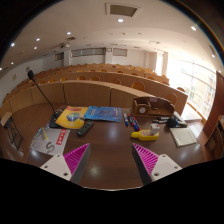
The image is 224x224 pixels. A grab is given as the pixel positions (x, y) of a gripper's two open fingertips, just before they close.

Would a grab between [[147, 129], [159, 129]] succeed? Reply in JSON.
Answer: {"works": true}

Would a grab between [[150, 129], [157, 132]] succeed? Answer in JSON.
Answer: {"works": false, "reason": "too_narrow"}

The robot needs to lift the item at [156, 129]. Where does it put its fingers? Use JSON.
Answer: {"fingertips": [[147, 128], [159, 133]]}

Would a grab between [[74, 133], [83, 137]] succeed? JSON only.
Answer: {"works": false, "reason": "off_balance"}

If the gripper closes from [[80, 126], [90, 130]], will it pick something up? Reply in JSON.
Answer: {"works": true}

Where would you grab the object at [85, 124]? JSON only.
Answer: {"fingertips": [[79, 127], [91, 131]]}

